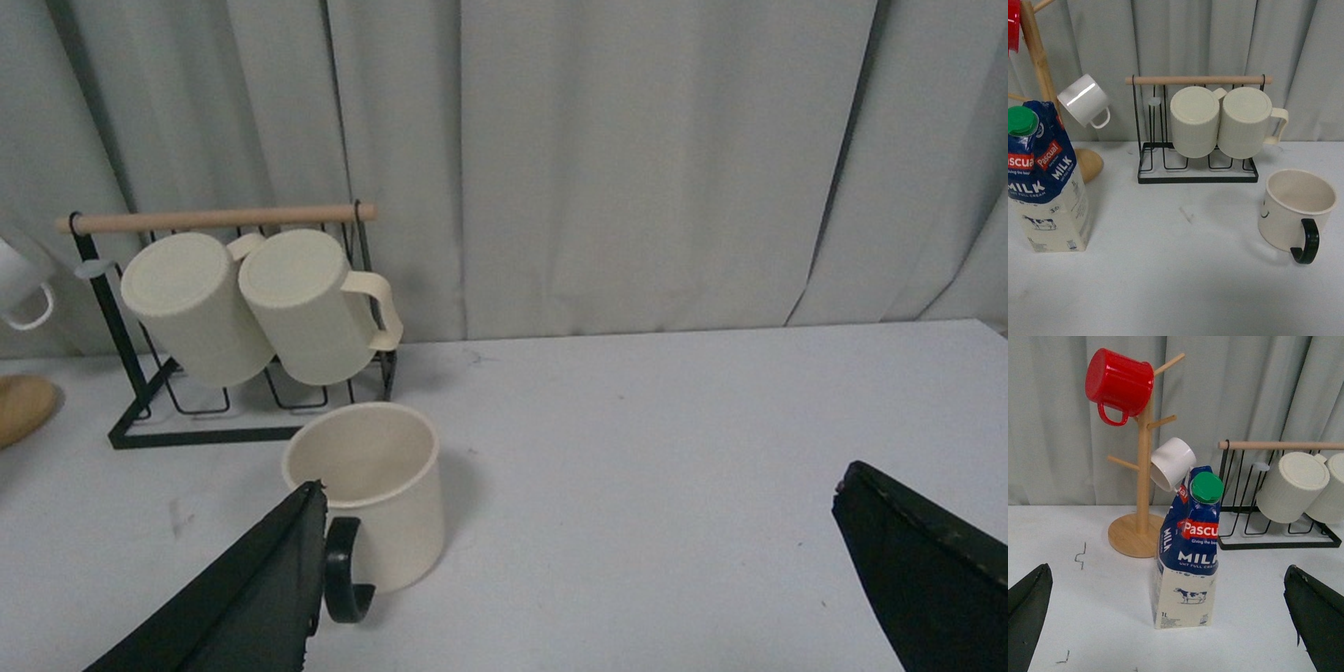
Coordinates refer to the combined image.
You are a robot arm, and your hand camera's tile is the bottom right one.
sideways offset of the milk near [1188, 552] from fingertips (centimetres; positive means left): -4.3
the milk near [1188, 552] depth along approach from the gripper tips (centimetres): 14.9
